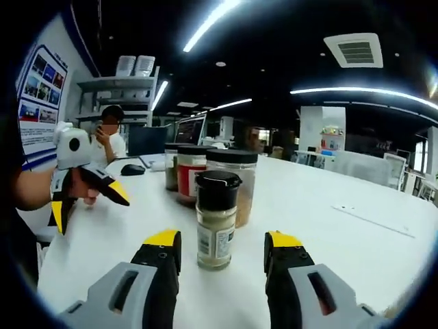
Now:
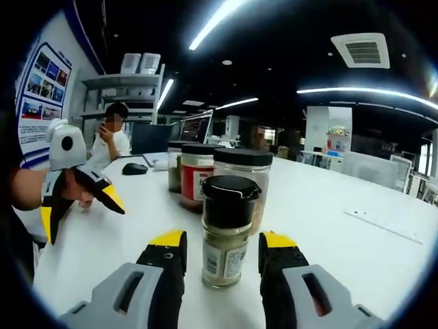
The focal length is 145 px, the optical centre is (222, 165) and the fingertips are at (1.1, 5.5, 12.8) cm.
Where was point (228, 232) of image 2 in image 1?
[216, 215]
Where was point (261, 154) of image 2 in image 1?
[250, 153]
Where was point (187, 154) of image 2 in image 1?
[182, 155]
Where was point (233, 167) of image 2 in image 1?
[223, 165]
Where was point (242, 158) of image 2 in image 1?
[232, 157]
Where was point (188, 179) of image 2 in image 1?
[184, 178]
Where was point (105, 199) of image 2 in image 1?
[110, 194]
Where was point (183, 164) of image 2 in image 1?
[179, 164]
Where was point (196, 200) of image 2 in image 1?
[192, 196]
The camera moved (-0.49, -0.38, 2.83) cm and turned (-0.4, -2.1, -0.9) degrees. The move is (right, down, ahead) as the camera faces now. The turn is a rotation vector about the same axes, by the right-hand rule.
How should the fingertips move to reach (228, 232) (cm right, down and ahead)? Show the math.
Match in image 1: (216, 215)
Lens distortion: too large to triangulate
Depth by eye ≈ 8.9 cm
Right of the camera ≈ 0.4 cm
Down from the camera ≈ 4.5 cm
From the fingertips = (right, down, depth) − fingertips = (0.4, 4.5, 8.9) − (1.1, 5.5, 12.8) = (-0.7, -1.0, -3.9) cm
Between the fingers? maybe
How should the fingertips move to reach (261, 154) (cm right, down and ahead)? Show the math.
Match in image 1: (250, 153)
Lens distortion: small
With the camera's turn undone = (250, 153) rotated by (0.4, 2.1, 0.9) degrees = (256, 152)
Shift in x = 256 − 261 = -5 px, too small to triangulate
Depth by eye ≈ 18.1 cm
Right of the camera = (x − centre x) × depth / focal length = (261 − 222) × 18.1 / 145 = 4.9 cm
Down from the camera = (y − centre y) × depth / focal length = (154 − 165) × 18.1 / 145 = -1.4 cm
From the fingertips = (right, down, depth) − fingertips = (4.9, -1.4, 18.1) − (1.1, 5.5, 12.8) = (3.8, -6.9, 5.3) cm
Between the fingers? no
